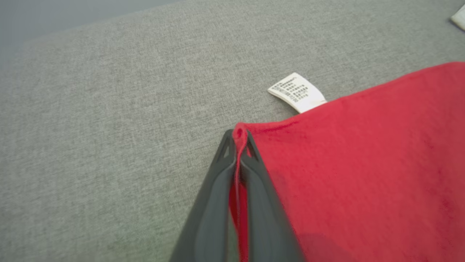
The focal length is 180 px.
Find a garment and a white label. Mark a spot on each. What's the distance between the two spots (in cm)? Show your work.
Garment: at (364, 157), depth: about 10.0 cm
White label: at (292, 89), depth: about 11.6 cm
Offset in the image plane: about 5.5 cm
Depth offset = 11.6 - 10.0 = 1.6 cm
Straight-line distance = sqrt(offset in the image plane^2 + depth offset^2) = sqrt(5.5^2 + 1.6^2) = 5.7 cm
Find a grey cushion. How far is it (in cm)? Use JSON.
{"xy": [128, 88], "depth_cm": 12.0}
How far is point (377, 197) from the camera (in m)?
0.091
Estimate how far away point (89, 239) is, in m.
0.085
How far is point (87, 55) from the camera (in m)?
0.137
